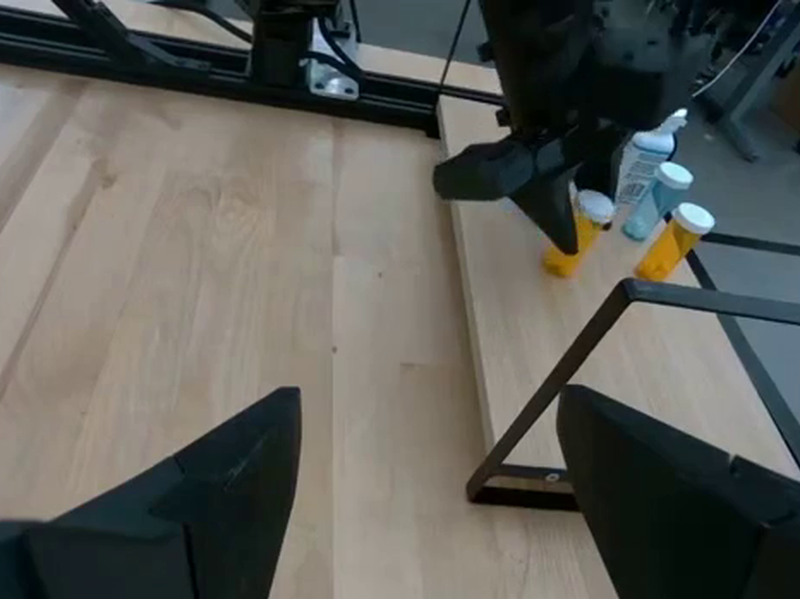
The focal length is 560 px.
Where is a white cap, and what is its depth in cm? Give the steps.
Location: (694, 217)
Edge pixels: (675, 209), (712, 227)
Span in the image = sqrt((712 - 675)**2 + (227 - 209)**2) = 41 px
True span ~ 2.7 cm
Distance = focal length * true span / span in the image = 560 * 2.7 / 41 = 36.9 cm
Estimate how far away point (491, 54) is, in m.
0.339
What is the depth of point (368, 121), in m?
0.579
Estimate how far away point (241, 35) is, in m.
0.610
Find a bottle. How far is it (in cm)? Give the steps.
Location: (672, 174)
Edge pixels: (635, 239), (680, 166)
Span in the image = sqrt((680 - 635)**2 + (239 - 166)**2) = 86 px
True span ~ 6.4 cm
Distance = focal length * true span / span in the image = 560 * 6.4 / 86 = 41.7 cm
